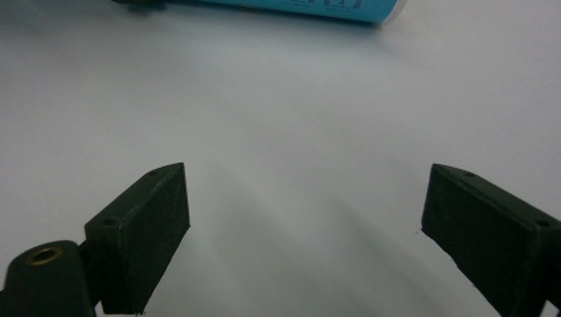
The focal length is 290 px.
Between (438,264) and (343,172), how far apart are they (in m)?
0.057

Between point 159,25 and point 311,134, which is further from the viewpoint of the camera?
point 159,25

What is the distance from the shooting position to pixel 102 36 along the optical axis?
0.172 m

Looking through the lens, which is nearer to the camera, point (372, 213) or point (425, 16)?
point (372, 213)

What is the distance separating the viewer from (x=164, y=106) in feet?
0.496

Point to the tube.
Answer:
(298, 4)

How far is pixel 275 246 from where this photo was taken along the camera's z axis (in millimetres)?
120

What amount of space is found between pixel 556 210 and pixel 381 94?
0.351 feet

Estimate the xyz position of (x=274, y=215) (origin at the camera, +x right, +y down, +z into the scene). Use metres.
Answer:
(-0.002, 0.025, 0.126)

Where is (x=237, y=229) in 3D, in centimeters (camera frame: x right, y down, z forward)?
(-1.8, 3.0, 12.2)

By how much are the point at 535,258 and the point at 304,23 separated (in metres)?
0.184

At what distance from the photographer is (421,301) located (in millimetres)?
115

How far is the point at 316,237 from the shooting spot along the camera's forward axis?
0.123 meters

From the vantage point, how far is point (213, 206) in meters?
0.125

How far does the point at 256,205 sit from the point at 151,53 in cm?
11.3

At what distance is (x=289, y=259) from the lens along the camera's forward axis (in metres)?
0.117

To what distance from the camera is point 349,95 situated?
16.8 centimetres
